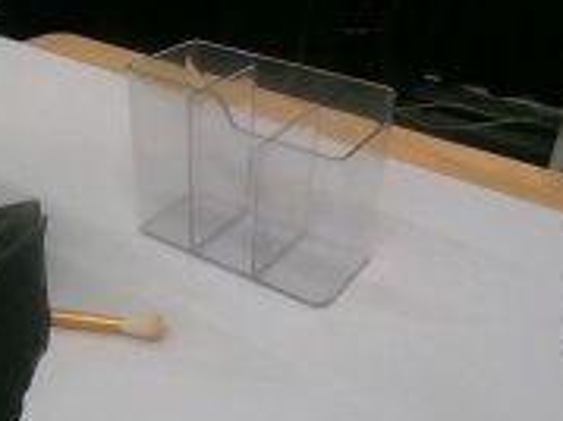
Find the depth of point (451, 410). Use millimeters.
Approx. 298mm.
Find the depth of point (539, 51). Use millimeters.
Approx. 2125mm.
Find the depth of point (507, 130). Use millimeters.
Approx. 2069mm.
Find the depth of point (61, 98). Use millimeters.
Approx. 563mm.
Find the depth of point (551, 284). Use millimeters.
Approx. 380mm.
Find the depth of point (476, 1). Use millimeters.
Approx. 2149mm.
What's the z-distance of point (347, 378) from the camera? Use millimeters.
Approx. 310mm.
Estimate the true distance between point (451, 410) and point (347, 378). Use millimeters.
Approx. 46mm.
